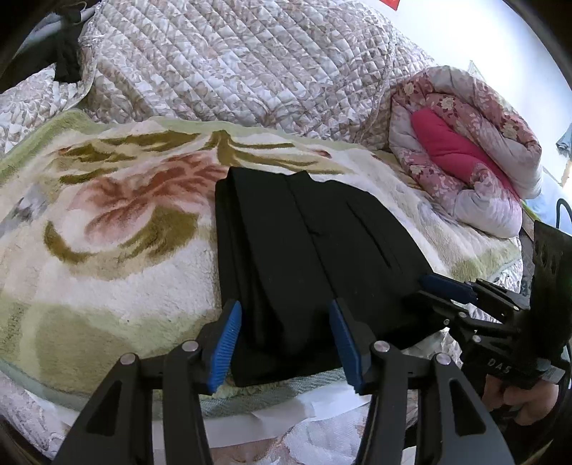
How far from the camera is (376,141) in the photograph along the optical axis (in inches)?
23.09

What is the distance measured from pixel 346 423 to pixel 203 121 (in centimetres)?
55.7

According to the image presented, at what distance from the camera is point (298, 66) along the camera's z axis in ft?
1.29

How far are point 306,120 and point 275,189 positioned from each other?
405 millimetres

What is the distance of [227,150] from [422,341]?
0.38 meters

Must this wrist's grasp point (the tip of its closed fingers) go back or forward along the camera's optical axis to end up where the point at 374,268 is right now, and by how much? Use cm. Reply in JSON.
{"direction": "forward", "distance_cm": 3.2}

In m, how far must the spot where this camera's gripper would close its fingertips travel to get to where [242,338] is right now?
0.03

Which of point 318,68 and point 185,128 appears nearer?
point 185,128

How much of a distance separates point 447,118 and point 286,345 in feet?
2.05

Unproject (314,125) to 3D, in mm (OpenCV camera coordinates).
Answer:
(83, -314, 505)

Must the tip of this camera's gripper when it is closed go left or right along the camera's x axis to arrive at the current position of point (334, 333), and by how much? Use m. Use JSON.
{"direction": "right", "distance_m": 0.026}

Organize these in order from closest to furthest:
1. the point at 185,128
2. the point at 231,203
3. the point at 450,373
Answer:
1. the point at 450,373
2. the point at 231,203
3. the point at 185,128

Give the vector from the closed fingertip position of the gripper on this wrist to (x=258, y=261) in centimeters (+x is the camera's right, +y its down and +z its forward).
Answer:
(-1.5, -2.5, 0.7)

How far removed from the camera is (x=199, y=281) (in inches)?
5.71

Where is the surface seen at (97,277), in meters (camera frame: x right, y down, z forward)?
(-0.137, 0.024, 0.119)

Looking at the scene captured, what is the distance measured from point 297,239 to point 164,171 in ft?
0.64

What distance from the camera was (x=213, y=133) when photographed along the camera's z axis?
35.7cm

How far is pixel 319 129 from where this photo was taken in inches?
20.25

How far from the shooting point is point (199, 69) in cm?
34.2

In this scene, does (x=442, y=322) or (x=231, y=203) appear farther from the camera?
(x=231, y=203)

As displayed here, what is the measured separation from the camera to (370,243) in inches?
7.13

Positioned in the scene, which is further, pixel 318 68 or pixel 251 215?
pixel 318 68

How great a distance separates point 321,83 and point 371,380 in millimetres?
570

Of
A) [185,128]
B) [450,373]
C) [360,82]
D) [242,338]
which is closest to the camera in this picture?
[450,373]

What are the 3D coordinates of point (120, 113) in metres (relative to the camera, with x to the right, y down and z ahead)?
(-0.371, -0.303, 0.328)

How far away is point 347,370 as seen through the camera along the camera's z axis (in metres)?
0.07

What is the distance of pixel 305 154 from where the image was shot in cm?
36.3
